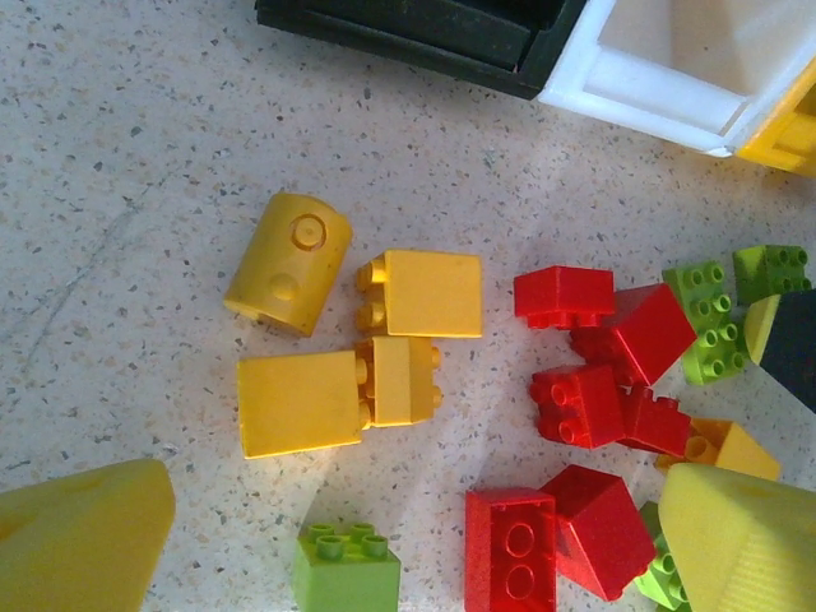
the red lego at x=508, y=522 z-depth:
19.6 centimeters
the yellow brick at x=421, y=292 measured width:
3.1 centimeters
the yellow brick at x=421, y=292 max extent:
4.5 centimeters
